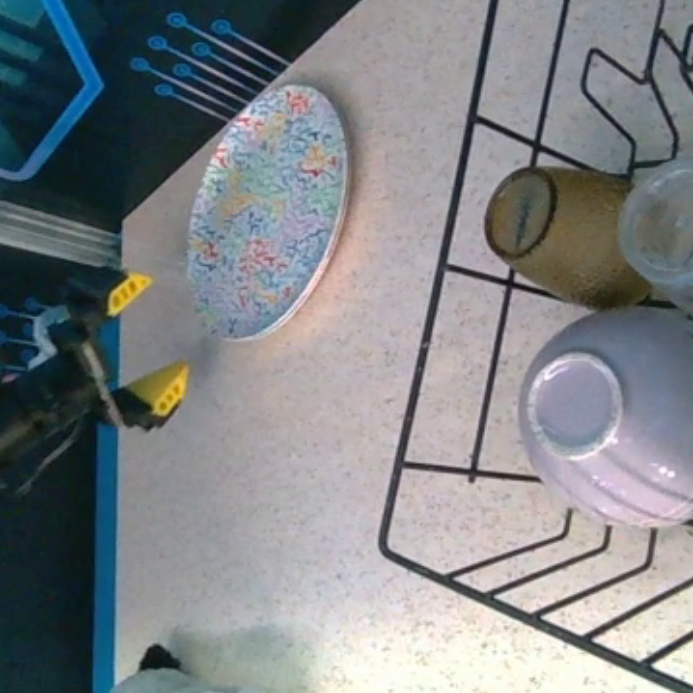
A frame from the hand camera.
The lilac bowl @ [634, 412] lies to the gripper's right.
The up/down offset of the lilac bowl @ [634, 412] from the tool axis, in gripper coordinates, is 10.7 cm down.
